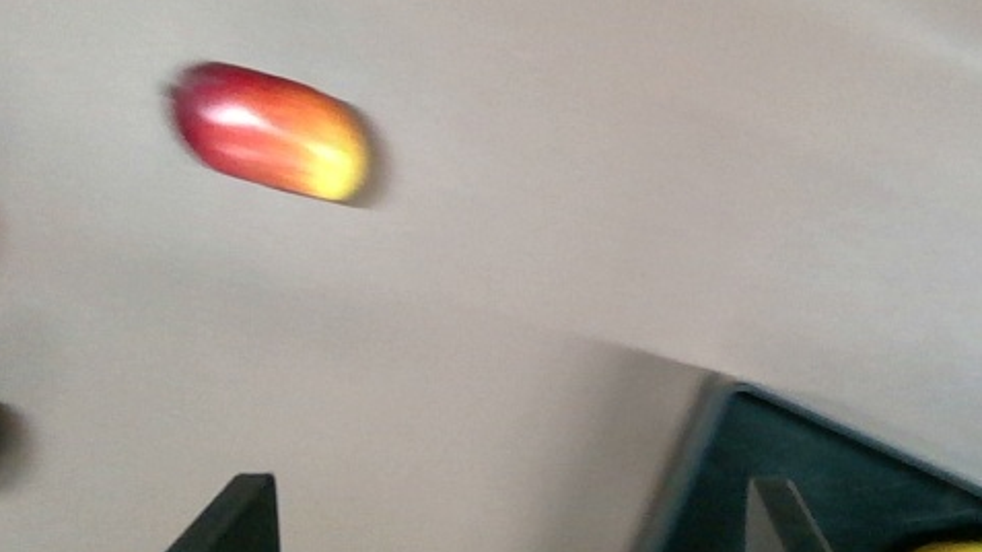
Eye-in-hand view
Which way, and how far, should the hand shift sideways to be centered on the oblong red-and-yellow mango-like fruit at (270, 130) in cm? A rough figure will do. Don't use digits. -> Fifteen centimetres left
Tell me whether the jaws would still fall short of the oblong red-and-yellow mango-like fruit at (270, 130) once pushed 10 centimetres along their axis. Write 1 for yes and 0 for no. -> 1
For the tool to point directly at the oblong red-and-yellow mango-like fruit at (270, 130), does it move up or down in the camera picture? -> Up
